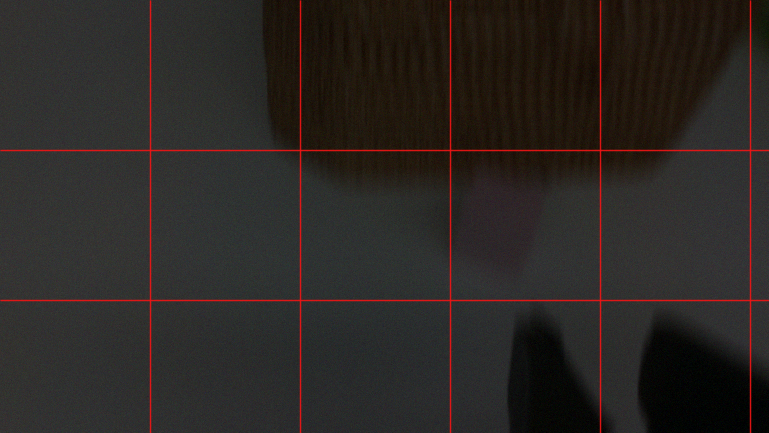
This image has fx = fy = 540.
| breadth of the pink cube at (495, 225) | 3 centimetres |
